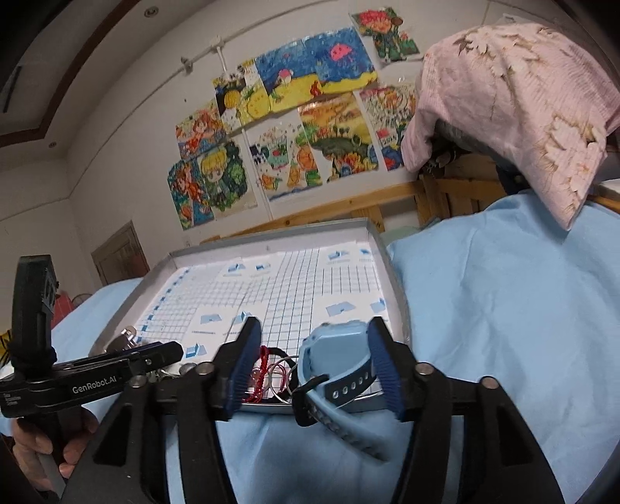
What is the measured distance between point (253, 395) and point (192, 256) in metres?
0.300

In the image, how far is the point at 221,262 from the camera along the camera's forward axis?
362 millimetres

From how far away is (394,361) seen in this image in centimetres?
8.2

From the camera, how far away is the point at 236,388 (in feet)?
0.226

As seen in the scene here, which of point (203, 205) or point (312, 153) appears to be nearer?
point (312, 153)

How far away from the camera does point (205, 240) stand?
118.9 cm

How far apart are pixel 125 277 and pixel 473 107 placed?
2157mm

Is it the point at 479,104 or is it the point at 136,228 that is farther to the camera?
the point at 136,228

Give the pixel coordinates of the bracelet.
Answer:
[263,368]

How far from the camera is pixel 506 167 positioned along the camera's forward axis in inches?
10.49

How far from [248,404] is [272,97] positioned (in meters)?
1.122

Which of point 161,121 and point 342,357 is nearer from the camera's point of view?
point 342,357

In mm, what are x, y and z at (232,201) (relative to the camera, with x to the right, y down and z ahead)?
(-385, -289, 1085)

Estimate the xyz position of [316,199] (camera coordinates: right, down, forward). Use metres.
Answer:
(0.021, -0.270, 1.009)

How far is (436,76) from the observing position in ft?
1.007

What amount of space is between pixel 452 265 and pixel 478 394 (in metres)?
0.158

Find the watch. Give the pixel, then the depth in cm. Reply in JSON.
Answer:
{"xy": [337, 356], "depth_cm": 13.7}

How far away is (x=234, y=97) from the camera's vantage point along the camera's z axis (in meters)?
0.899

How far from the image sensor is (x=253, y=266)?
13.00 inches
